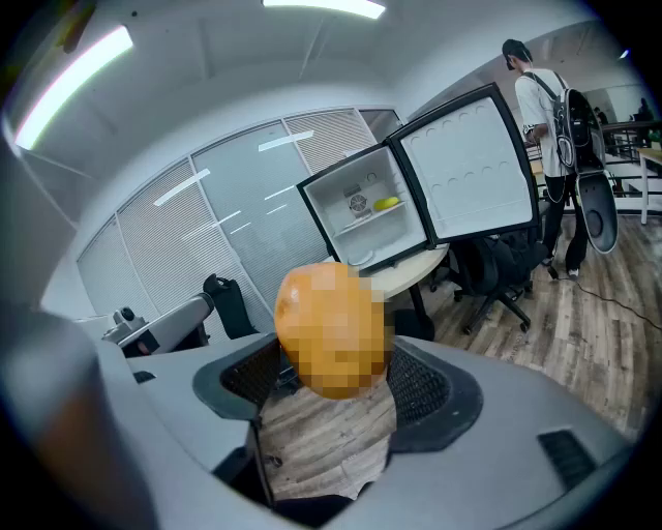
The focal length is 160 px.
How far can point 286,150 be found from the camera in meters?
1.48

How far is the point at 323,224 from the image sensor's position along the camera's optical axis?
0.62 metres

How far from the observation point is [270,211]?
1.46m

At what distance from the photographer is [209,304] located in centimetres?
13.1

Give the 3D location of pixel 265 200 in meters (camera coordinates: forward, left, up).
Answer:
(1.431, 0.672, 0.620)

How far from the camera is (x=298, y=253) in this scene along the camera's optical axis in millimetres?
1563

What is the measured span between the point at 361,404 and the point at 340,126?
9.317 feet

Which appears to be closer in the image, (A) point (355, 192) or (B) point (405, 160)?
(B) point (405, 160)

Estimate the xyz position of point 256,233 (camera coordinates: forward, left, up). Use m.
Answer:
(1.418, 0.745, 0.281)

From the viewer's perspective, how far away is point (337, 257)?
659 millimetres

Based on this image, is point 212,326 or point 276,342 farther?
point 212,326

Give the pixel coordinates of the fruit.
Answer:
(334, 329)

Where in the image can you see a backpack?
(581,133)

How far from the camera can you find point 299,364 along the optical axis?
75 millimetres

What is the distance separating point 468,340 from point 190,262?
7.791 ft

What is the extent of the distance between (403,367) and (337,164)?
0.65m

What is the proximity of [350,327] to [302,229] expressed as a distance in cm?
157.0

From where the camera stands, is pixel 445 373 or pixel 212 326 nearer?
pixel 445 373

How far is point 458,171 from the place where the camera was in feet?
1.25
